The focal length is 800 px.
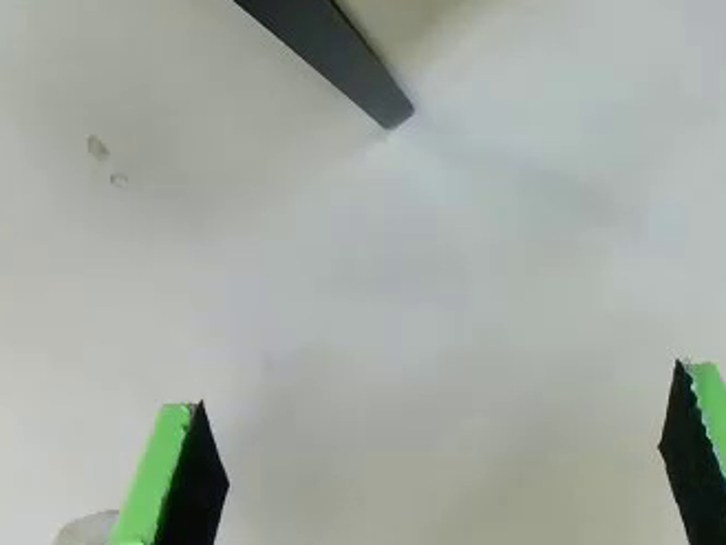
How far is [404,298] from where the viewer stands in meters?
0.239

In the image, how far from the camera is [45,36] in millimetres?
259

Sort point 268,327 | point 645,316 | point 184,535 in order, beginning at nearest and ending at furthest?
point 184,535
point 645,316
point 268,327

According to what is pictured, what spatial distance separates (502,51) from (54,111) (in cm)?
15.2

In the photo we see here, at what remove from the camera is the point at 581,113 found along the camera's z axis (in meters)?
0.228

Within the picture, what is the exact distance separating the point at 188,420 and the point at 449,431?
0.417ft

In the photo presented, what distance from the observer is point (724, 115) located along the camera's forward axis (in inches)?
8.66

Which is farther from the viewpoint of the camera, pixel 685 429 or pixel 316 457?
pixel 316 457

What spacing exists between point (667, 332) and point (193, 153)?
6.16 inches

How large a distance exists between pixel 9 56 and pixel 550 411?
219 mm

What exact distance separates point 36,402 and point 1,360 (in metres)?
0.020

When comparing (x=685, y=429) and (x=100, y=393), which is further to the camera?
(x=100, y=393)

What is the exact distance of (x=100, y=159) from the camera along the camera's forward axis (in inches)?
10.08

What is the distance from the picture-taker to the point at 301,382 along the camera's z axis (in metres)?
0.245

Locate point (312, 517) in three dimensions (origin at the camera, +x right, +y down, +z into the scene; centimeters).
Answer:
(-1.6, 7.8, 24.6)

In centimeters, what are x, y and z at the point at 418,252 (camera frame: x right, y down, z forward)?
(1.6, -0.6, 23.8)

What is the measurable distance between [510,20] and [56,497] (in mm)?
221

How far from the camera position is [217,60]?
0.248 meters

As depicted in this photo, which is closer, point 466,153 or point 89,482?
point 466,153

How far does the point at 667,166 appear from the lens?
224mm

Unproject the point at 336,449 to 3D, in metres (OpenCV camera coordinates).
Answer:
(-0.008, 0.055, 0.244)

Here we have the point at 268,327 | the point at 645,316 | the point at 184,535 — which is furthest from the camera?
the point at 268,327

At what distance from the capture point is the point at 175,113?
25.1 cm
